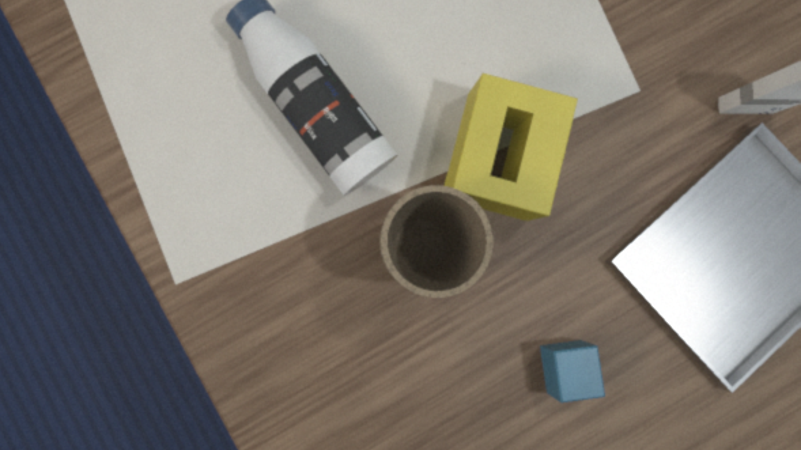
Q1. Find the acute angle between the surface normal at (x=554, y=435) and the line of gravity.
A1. 0°.

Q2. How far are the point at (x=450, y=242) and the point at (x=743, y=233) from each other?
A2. 19.7 cm.

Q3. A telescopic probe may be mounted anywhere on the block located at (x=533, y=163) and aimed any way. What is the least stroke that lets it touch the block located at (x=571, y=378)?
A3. 8.1 cm.

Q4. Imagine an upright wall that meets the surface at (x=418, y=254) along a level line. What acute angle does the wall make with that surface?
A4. 90°.

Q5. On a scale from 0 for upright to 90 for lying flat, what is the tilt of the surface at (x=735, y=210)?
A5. 90°.

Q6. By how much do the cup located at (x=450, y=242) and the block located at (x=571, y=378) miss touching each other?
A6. 7.5 cm.

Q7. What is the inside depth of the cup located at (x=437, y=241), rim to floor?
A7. 8.6 cm.

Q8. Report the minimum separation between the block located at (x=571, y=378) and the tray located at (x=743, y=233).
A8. 4.7 cm.

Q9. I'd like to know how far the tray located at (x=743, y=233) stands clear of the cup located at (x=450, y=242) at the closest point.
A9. 9.9 cm.

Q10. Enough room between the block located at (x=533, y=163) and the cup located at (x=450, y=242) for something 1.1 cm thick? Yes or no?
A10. No.

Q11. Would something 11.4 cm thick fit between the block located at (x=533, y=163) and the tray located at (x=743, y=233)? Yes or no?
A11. No.

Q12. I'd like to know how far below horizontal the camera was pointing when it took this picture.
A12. 85°.

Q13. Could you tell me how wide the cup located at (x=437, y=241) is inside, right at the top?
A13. 5.3 cm.

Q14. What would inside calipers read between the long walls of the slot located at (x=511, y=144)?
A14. 1.6 cm.

